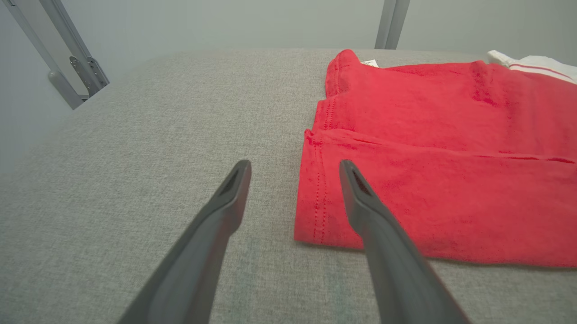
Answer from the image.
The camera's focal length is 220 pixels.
the surface at 443,28 further than 50 inches from cam
(A) No (B) Yes
(A) No
the surface at 446,273 further than 9 inches from cam
(A) No (B) Yes
(A) No
the surface at 254,37 further than 40 inches from cam
(A) Yes (B) No
(B) No
the surface at 274,292 further than 2.6 inches from cam
(A) Yes (B) No
(A) Yes
